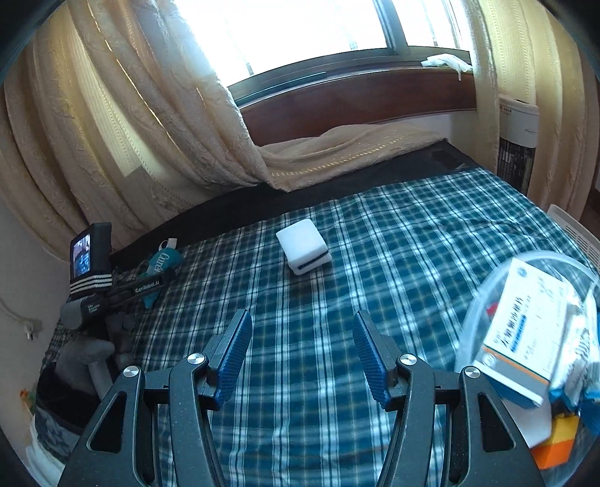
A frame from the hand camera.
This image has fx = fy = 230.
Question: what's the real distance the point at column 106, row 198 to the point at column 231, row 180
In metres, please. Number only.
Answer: 0.33

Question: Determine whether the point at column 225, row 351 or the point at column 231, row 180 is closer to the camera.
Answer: point at column 225, row 351

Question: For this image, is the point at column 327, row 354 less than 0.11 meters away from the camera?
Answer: No

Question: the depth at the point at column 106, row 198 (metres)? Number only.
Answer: 0.38

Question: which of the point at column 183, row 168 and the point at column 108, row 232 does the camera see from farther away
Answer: point at column 183, row 168

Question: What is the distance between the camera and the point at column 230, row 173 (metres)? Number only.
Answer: 0.35

